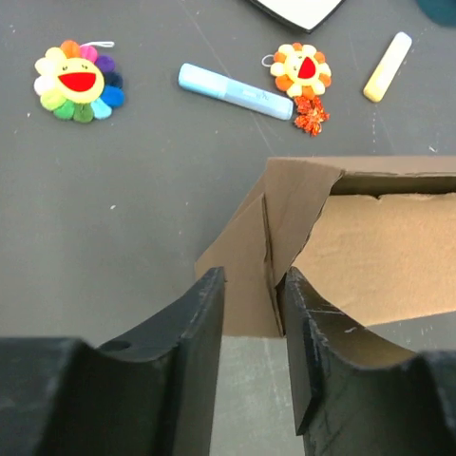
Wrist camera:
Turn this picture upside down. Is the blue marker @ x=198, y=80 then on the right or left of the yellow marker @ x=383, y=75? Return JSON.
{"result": "right"}

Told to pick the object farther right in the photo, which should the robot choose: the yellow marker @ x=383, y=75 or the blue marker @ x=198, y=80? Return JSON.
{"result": "the yellow marker"}

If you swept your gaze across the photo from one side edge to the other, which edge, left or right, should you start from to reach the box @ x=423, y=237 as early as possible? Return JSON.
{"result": "right"}

